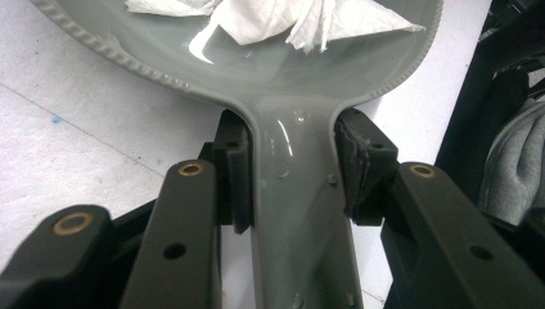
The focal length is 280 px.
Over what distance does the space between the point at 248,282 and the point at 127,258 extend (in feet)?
0.198

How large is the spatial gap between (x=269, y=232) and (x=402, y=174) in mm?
41

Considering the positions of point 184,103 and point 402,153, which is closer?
point 184,103

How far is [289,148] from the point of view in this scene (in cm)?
9.3

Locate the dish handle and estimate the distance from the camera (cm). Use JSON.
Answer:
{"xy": [298, 213], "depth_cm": 8.5}

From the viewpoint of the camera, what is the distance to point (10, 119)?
9.1 centimetres

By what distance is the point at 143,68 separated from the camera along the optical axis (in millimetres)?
80

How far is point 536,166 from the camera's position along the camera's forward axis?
0.771 feet

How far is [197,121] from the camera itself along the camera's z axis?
0.112 metres

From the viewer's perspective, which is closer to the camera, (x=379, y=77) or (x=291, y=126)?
(x=291, y=126)

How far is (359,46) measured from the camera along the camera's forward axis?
12.4cm

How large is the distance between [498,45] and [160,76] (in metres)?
0.505

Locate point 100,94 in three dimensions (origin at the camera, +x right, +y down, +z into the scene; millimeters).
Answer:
(-63, -22, 101)

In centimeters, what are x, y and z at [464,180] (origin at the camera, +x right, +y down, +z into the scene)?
(18.4, 2.5, 26.6)

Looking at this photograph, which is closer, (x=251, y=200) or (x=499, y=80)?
(x=251, y=200)

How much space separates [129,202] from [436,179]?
0.099 metres

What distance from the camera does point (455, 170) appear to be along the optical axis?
0.273 m

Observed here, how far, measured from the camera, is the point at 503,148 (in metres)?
0.266
